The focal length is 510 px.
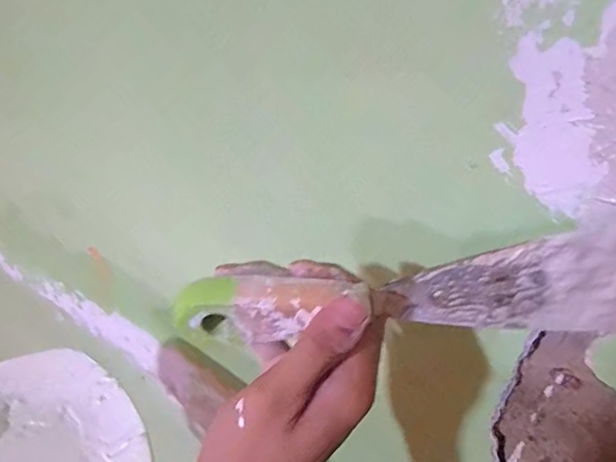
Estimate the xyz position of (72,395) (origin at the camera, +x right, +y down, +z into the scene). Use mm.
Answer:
(-209, 146, 453)

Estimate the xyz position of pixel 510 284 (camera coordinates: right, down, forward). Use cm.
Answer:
(8.8, 2.3, 22.3)

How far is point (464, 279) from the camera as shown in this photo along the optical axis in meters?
0.222

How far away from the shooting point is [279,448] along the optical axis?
20.9 cm

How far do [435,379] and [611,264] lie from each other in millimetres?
313

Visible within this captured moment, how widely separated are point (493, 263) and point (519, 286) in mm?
19

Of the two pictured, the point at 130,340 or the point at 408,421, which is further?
the point at 130,340

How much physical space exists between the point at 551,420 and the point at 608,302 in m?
0.142

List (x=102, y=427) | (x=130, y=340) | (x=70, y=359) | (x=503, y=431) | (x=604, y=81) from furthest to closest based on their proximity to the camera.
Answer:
(x=130, y=340) > (x=70, y=359) > (x=102, y=427) > (x=503, y=431) > (x=604, y=81)

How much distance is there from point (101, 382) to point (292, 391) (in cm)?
30.9

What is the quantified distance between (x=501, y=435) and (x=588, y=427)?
0.071m

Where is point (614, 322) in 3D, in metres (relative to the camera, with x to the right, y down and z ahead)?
(0.138, 0.041, 0.232)

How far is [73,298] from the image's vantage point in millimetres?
721

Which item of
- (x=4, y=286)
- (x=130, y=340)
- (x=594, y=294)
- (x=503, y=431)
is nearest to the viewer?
(x=594, y=294)

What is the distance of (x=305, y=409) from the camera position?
0.214 meters

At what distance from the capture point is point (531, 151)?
9.12 inches

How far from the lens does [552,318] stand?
23.3cm

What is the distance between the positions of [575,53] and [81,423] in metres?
0.444

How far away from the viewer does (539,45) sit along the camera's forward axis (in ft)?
0.670

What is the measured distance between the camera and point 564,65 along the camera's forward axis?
20.3 centimetres

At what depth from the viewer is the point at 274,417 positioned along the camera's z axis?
0.685 ft

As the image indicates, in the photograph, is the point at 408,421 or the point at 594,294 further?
the point at 408,421

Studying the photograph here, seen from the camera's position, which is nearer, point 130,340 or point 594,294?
point 594,294
